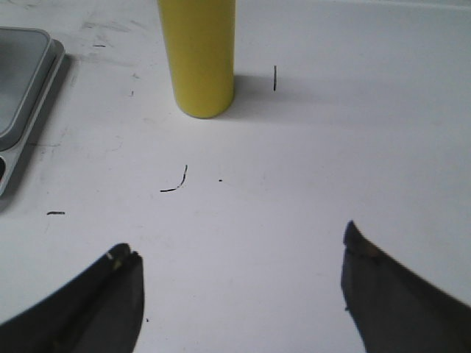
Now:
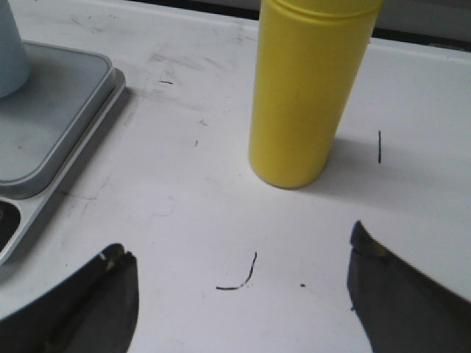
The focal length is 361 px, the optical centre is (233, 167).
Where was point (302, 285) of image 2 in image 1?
[220, 180]
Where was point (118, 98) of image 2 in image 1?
[61, 65]
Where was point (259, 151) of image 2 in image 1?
[179, 92]
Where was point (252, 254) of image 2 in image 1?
[184, 166]
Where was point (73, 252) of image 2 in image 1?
[50, 184]
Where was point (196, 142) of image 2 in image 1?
[132, 92]
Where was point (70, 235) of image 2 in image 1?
[45, 173]
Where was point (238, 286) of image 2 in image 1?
[176, 187]
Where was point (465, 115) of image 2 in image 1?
[339, 44]
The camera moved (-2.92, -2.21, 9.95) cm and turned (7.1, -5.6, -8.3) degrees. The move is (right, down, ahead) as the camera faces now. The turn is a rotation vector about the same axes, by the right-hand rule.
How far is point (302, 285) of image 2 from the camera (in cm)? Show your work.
Match in image 1: (220, 180)
Lens distortion: small
Corrected for the turn = (220, 180) rotated by (-7.1, 5.6, 8.3) degrees = (250, 226)
Shift in y = 226 - 285 = -59 px
Pixels from centre = 226 - 167 = 59 px
Depth = (focal length · move down - pixels from centre · move ahead) / shift = (361 · (-2.21) - 59 · 9.95) / (-59) = (-797.81 - 587.05) / (-59) = -1384.86 / (-59) = 23.5 cm
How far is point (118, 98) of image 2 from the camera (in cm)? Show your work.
Match in image 1: (61, 65)
Lens distortion: small
Corrected for the turn = (61, 65) rotated by (-7.1, 5.6, 8.3) degrees = (119, 95)
Shift in y = 95 - 98 = -3 px, too small to triangulate
Depth by eye ≈ 34.6 cm
